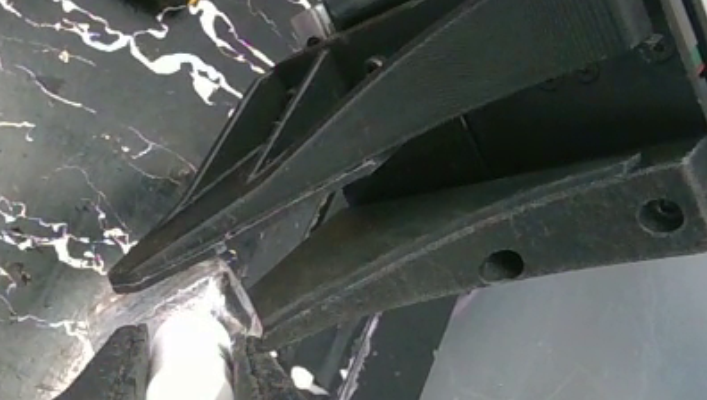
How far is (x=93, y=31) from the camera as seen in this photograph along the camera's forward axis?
46.0 centimetres

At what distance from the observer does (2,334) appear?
0.40 meters

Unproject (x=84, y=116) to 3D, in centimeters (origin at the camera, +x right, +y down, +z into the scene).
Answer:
(-16.0, -5.0, 44.7)

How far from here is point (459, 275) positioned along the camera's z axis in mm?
181

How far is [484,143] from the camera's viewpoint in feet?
0.65

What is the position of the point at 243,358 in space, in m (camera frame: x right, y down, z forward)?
(-0.018, 0.025, 0.122)

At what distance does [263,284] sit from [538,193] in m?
0.07

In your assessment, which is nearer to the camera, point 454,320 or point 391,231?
point 391,231

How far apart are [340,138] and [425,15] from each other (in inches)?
1.46

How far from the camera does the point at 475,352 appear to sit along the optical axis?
57.4 centimetres

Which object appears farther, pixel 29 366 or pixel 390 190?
pixel 29 366

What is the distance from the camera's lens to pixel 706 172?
0.17m

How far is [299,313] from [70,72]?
0.33 m

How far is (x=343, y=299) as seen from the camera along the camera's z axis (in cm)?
17.9

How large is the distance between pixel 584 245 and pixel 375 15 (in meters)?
0.08

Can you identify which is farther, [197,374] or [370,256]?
[370,256]

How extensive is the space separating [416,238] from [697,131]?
59mm

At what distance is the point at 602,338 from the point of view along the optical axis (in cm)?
64.6

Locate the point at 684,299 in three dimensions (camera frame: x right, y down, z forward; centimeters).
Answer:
(27.3, 8.5, 70.6)

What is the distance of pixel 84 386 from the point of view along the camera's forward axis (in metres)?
0.10

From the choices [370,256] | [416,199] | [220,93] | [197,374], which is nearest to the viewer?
[197,374]

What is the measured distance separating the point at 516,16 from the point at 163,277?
0.09 m

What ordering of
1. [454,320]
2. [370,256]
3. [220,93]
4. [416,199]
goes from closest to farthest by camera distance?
1. [370,256]
2. [416,199]
3. [220,93]
4. [454,320]
